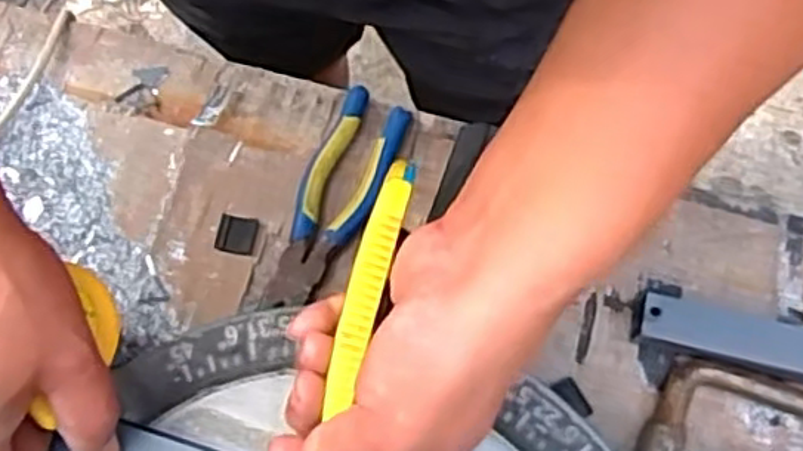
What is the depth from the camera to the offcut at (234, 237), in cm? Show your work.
Edge pixels: (216, 231), (257, 240)
True size parallel to the image plane ≈ 2.7 cm
Size in pixels = sqrt((257 - 216)^2 + (240 - 231)^2) = 42 px
Focal length ≈ 870 px
Distance = focal length * true size / size in pixels = 870 * 2.7 / 42 = 55.9 cm
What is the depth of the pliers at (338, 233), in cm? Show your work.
Edge pixels: (411, 113), (274, 306)
True size parallel to the image plane ≈ 15.7 cm
Size in pixels = sqrt((411 - 274)^2 + (306 - 113)^2) = 237 px
Distance = focal length * true size / size in pixels = 870 * 15.7 / 237 = 57.6 cm
